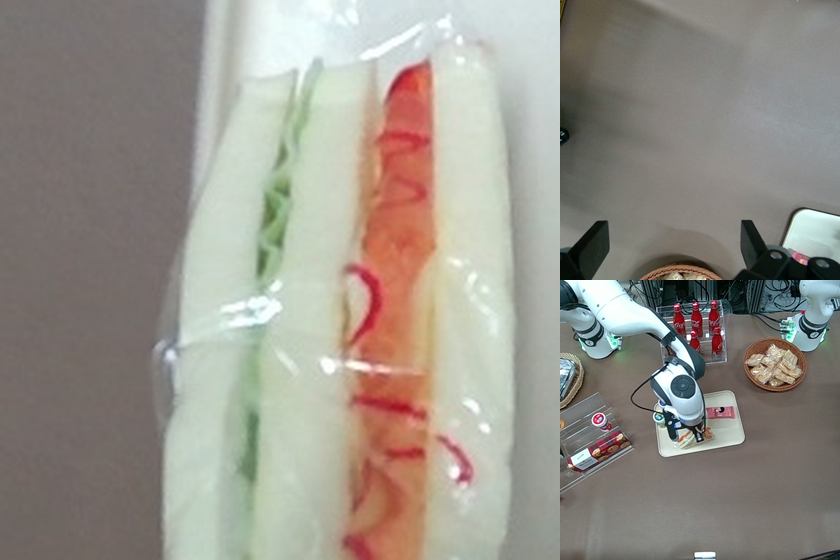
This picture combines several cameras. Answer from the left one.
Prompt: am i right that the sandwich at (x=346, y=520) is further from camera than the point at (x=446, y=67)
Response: no

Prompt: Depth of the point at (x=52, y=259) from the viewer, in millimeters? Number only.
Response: 266

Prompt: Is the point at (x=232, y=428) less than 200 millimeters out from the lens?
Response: yes

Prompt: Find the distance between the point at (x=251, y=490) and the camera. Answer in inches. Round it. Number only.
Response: 5

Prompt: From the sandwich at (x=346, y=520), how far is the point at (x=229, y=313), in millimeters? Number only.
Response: 34

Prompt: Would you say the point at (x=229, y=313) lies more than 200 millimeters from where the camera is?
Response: no

